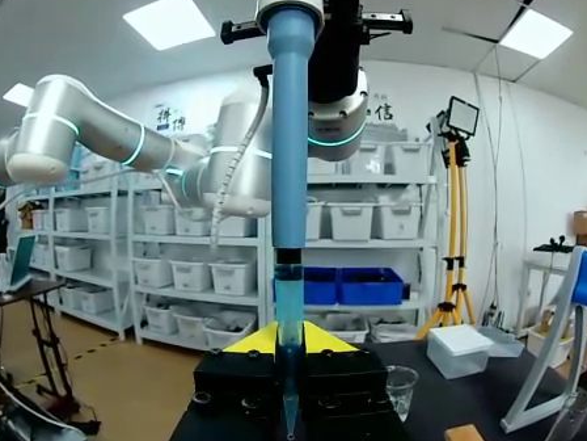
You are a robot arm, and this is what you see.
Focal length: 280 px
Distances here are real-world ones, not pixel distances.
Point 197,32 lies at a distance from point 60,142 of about 2.1 metres.
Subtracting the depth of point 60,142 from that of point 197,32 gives 1.5 metres.
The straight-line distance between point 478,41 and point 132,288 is 3.7 metres.
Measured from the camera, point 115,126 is 0.4 metres away.
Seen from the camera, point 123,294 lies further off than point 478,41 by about 0.6 metres.
